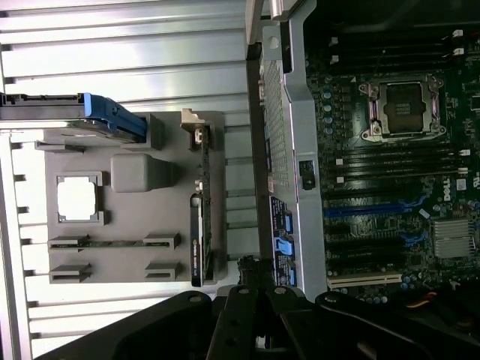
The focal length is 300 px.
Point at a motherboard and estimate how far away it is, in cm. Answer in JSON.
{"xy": [397, 99], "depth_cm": 34.3}
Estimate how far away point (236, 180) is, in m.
0.366
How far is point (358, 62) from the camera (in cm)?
34.0
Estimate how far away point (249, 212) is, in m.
0.367
